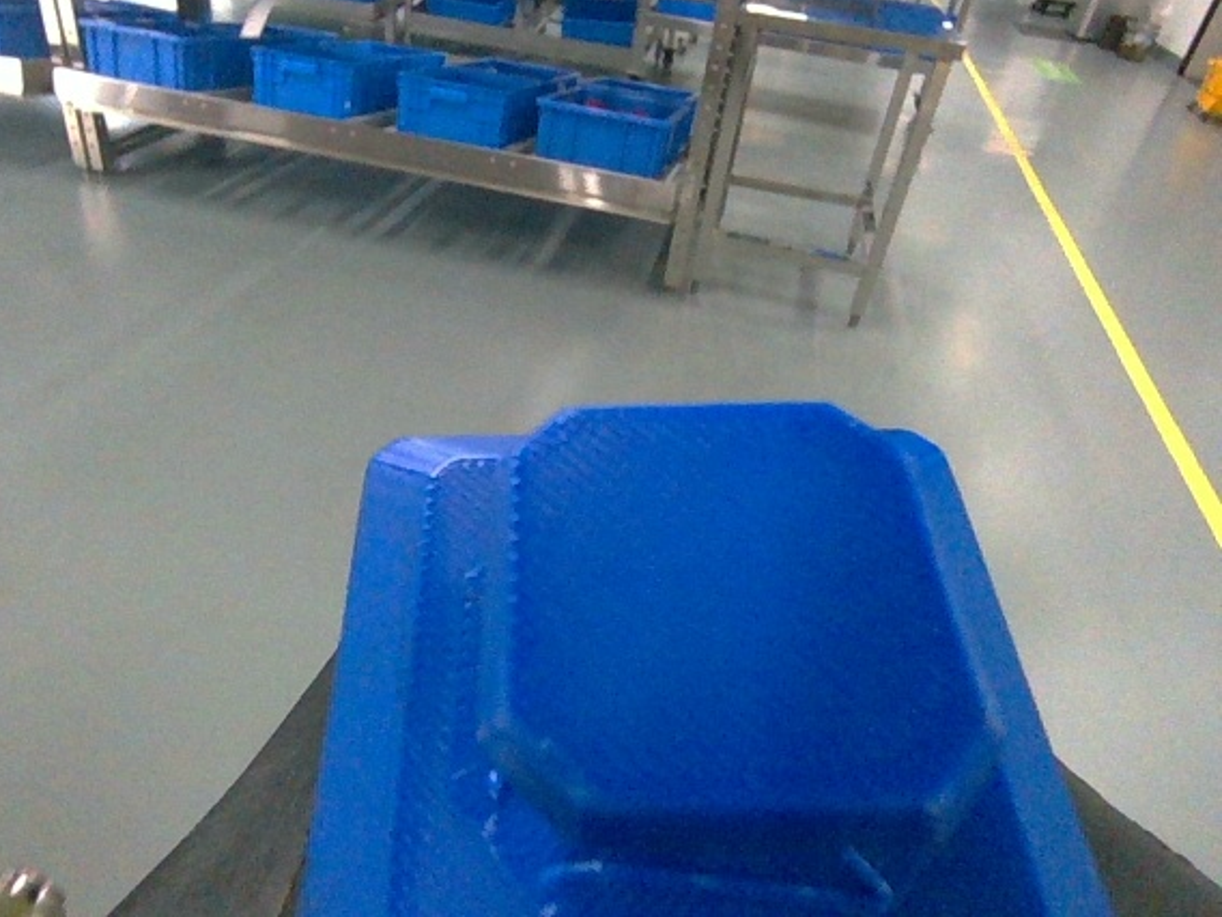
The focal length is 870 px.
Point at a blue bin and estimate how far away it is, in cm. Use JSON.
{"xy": [650, 136], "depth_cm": 219.0}
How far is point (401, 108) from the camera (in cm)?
236.1
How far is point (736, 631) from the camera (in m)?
0.062
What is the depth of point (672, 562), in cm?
6.4
